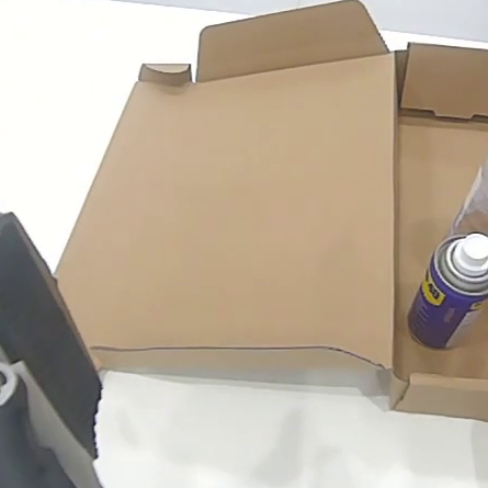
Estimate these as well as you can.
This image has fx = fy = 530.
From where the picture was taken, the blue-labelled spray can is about 31.9 centimetres away.
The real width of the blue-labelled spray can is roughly 3.8 centimetres.
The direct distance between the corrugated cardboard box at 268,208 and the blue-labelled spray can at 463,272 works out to 16.5 centimetres.
